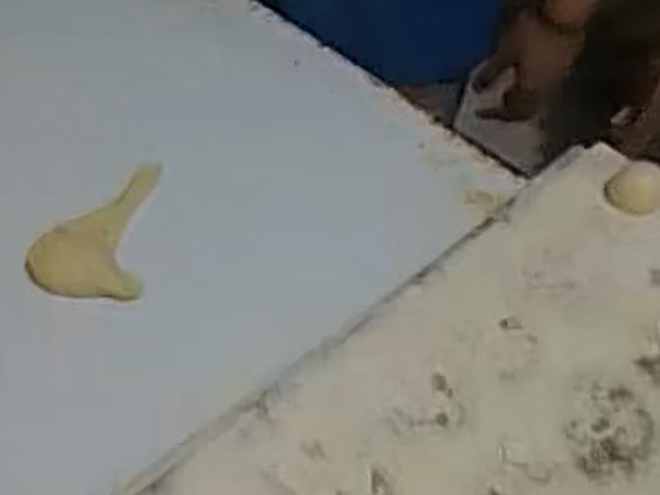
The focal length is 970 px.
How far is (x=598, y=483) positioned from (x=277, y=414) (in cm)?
21.3

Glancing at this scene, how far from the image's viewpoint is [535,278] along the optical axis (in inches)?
30.66

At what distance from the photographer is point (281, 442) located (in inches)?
25.08

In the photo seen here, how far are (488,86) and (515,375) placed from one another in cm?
51.7

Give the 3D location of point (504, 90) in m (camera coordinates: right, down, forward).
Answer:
(0.190, -0.174, 1.152)

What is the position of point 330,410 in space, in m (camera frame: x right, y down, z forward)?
(0.000, 0.111, 0.664)

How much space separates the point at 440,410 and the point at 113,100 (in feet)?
2.248

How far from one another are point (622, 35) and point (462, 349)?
161.4 centimetres

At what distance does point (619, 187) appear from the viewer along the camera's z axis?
866 millimetres

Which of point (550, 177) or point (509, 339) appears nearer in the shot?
point (509, 339)

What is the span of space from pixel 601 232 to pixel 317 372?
28.2 centimetres

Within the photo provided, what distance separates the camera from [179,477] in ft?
1.966

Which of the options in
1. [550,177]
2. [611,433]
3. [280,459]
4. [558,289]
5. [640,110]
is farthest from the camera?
[640,110]

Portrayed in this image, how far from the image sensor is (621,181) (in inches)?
34.33

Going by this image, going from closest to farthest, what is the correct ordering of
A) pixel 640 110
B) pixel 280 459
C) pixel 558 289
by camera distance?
pixel 280 459
pixel 558 289
pixel 640 110

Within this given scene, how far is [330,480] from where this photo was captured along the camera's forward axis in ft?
2.049

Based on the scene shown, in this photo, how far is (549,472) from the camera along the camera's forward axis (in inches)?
26.16

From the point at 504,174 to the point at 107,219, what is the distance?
38.6cm

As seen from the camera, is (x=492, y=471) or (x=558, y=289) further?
(x=558, y=289)

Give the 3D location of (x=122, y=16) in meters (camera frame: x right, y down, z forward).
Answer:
(-0.257, -0.288, 1.195)

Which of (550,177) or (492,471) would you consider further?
(550,177)

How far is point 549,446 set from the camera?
0.677m

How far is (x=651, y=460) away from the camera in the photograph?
68.6 centimetres
